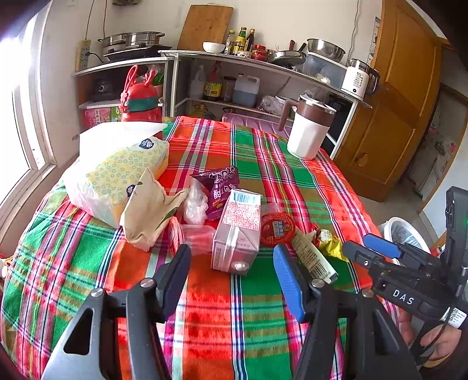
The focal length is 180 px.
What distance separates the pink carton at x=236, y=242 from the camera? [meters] Approximately 0.137m
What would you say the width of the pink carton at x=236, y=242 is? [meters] Approximately 0.035m
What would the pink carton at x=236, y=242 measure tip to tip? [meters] Approximately 0.080m
